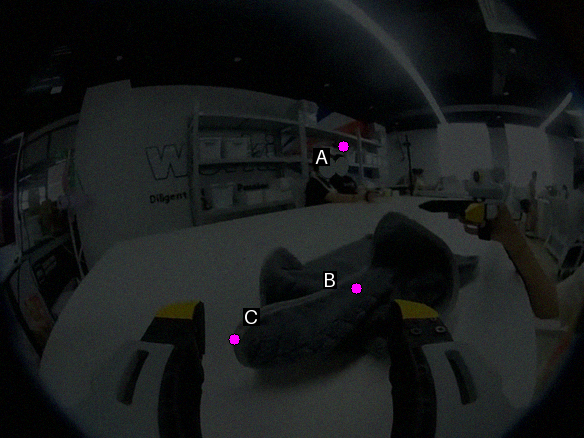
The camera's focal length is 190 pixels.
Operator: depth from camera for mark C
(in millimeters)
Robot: approximately 126 mm
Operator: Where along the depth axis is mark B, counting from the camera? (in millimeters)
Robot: approximately 191 mm
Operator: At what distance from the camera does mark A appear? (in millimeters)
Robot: approximately 3982 mm
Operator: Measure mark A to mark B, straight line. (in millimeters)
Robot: approximately 4259 mm
